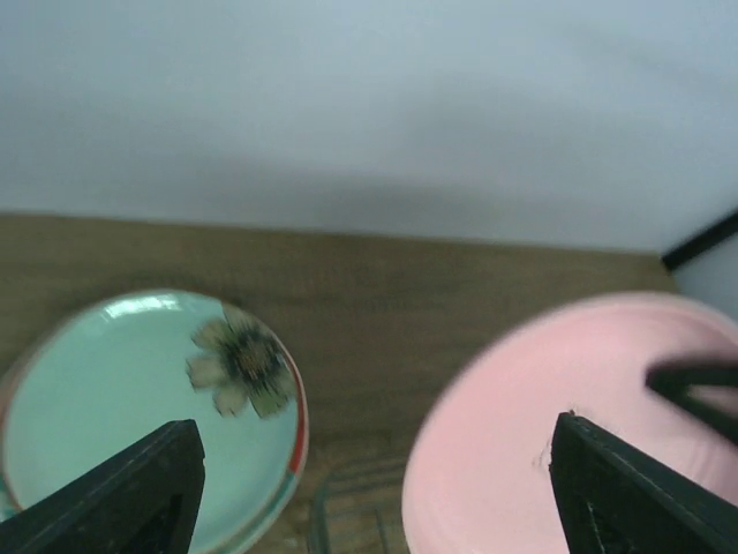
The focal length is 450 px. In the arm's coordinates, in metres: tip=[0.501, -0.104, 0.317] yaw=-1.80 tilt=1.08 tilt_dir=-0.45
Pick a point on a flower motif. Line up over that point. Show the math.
Flower motif: at (245, 364)
Spot straight below the gripper: (221, 545)
Error right in the image: about -0.004 m
Error up in the image: about 0.135 m
Image right, in the arm's axes = (cos(yaw), sin(yaw)) = (cos(-1.80), sin(-1.80)) = (-0.227, -0.974)
Image up, in the arm's axes = (-sin(yaw), cos(yaw)) = (0.974, -0.227)
Move = error right * image right + error up * image up = -0.004 * (-0.227, -0.974) + 0.135 * (0.974, -0.227) = (0.132, -0.027) m
Target = tip + move = (0.501, -0.104) + (0.132, -0.027) = (0.633, -0.131) m
Length of the move = sqrt(0.132^2 + (-0.027)^2) = 0.135 m
Lined up already (within 0.02 m)? 0.135 >= 0.02, so no
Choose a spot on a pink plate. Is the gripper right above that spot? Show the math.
Pink plate: at (477, 495)
Spot straight below the gripper: (221, 545)
Error right in the image: about 0.113 m
Error up in the image: about 0.017 m
Image right, in the arm's axes = (cos(yaw), sin(yaw)) = (cos(-1.80), sin(-1.80)) = (-0.227, -0.974)
Image up, in the arm's axes = (-sin(yaw), cos(yaw)) = (0.974, -0.227)
Move = error right * image right + error up * image up = 0.113 * (-0.227, -0.974) + 0.017 * (0.974, -0.227) = (-0.009, -0.114) m
Target = tip + move = (0.501, -0.104) + (-0.009, -0.114) = (0.492, -0.218) m
Length of the move = sqrt((-0.009)^2 + (-0.114)^2) = 0.114 m
Lined up (within 0.02 m)? 0.114 >= 0.02, so no
